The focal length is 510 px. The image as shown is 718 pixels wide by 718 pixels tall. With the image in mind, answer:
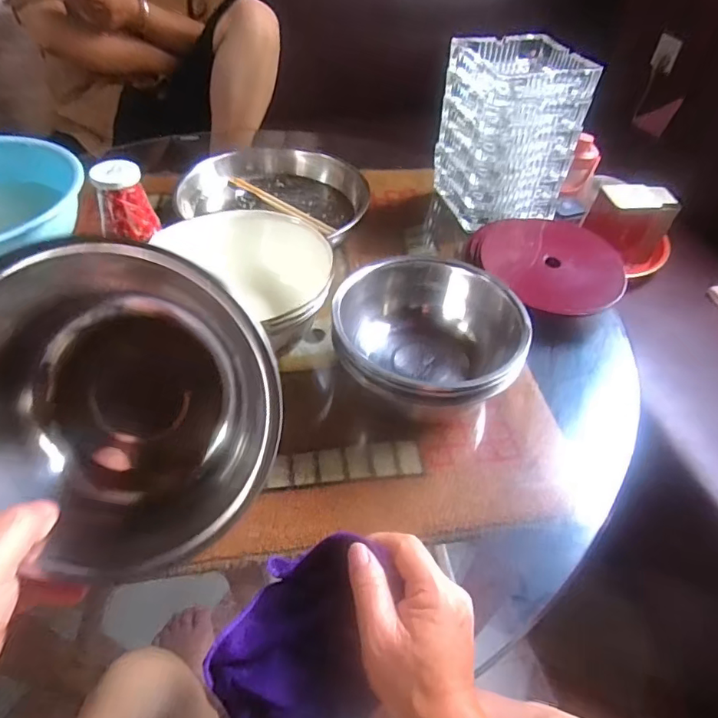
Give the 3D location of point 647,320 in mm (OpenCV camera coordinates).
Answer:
(573, -77, 1016)

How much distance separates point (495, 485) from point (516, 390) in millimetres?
130

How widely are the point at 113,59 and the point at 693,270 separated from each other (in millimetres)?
1279

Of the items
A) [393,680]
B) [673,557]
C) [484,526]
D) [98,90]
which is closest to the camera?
[393,680]

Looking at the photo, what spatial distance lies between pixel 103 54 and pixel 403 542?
114.7 cm

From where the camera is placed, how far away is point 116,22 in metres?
1.010

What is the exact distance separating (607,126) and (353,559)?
1.818 meters

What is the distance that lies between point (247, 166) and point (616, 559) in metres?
0.933

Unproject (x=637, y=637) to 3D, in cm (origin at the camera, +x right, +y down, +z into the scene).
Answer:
(47.7, 47.7, 87.4)

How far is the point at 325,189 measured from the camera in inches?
33.05

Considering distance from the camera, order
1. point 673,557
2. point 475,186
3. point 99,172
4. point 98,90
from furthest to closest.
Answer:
point 98,90 > point 673,557 > point 475,186 > point 99,172

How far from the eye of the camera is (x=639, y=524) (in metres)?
0.887

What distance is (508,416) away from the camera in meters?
0.551

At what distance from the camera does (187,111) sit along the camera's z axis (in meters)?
1.152

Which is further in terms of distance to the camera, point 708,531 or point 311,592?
point 708,531

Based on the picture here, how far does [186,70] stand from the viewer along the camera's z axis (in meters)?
1.107

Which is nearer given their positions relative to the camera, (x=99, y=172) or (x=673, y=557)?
(x=99, y=172)

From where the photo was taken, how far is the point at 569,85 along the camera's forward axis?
640 mm

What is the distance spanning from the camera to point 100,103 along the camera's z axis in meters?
1.087

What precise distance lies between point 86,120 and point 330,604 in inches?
46.31

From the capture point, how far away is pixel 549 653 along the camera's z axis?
3.238 ft

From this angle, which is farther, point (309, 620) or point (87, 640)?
point (87, 640)

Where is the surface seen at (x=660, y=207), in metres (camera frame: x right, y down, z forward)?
(0.561, -0.282, 0.950)
